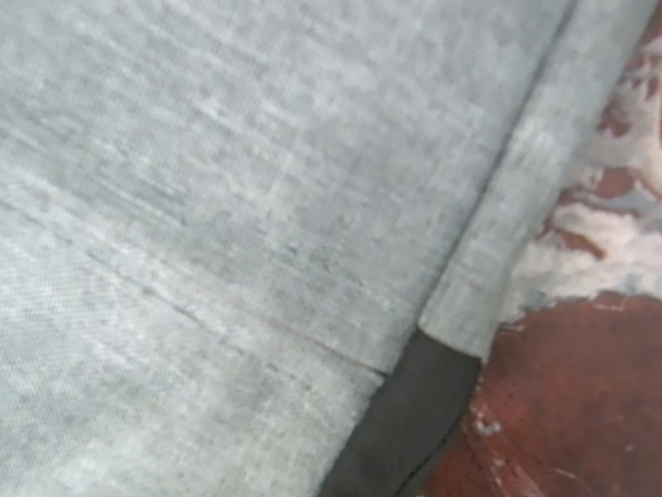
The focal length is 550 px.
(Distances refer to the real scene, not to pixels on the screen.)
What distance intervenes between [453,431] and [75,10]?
0.088m

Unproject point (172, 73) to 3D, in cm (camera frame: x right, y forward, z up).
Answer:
(-2.2, 8.5, 2.3)

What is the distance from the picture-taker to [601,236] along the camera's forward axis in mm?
98

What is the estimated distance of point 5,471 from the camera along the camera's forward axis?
90 mm

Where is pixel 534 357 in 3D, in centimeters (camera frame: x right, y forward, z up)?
(3.9, 10.0, -2.0)

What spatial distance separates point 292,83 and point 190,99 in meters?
0.015

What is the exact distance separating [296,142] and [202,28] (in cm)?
1.9

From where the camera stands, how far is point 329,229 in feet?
0.305

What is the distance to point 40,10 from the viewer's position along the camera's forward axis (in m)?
0.087

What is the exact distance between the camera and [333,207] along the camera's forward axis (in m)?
0.092

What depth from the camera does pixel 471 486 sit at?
103mm

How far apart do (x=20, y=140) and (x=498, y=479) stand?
0.098 m

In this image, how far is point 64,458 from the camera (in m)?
0.090

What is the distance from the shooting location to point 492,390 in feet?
0.335

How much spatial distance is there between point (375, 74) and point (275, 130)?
1.8cm

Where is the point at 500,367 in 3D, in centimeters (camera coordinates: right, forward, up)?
(3.3, 10.2, -2.2)

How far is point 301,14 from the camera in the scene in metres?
0.085

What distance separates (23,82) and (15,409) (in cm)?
4.7
